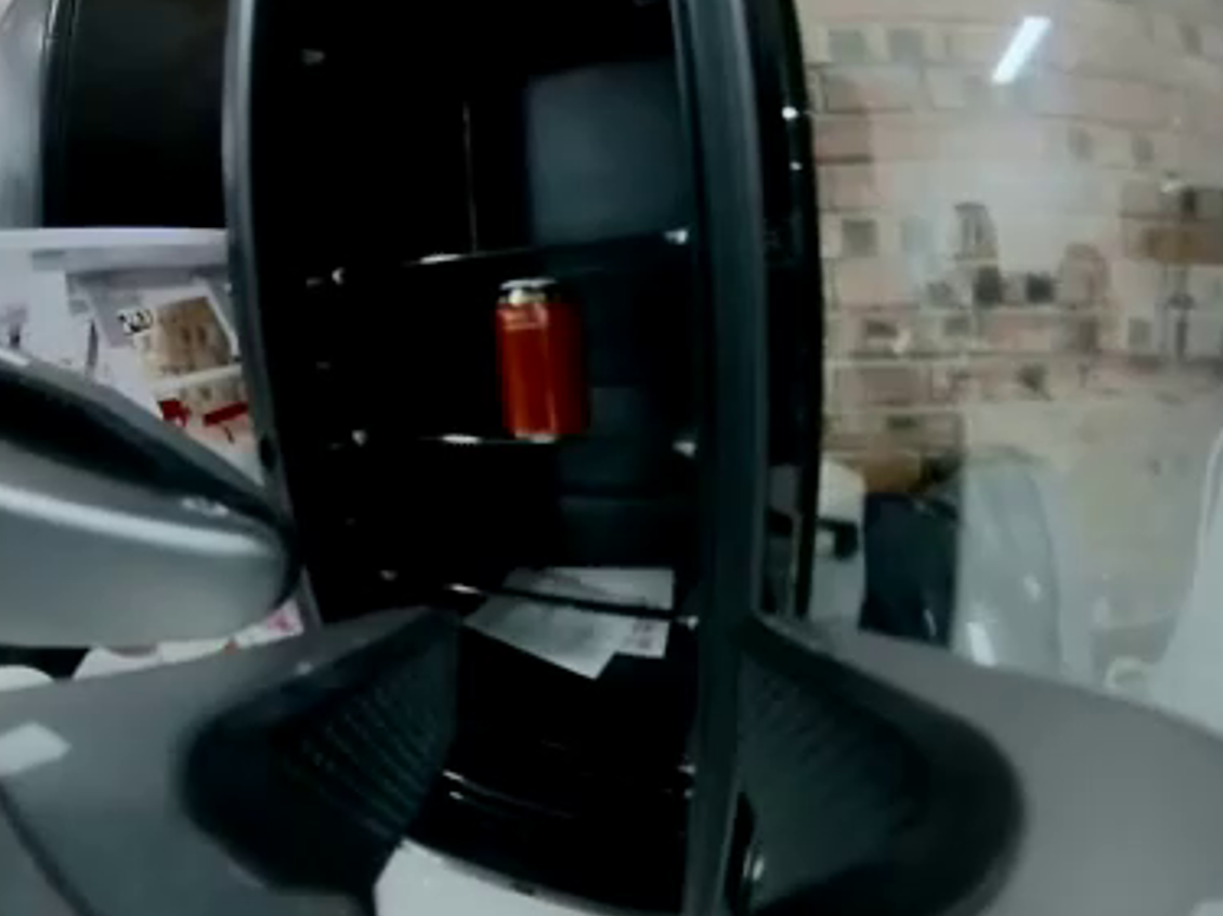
Give the depth of the can relative to the camera. In cm, please. Just the number. 34
Please, the length of the can? In cm, please. Just the number. 11
Grasp planning: width of the can? In cm, please. Just the number. 6
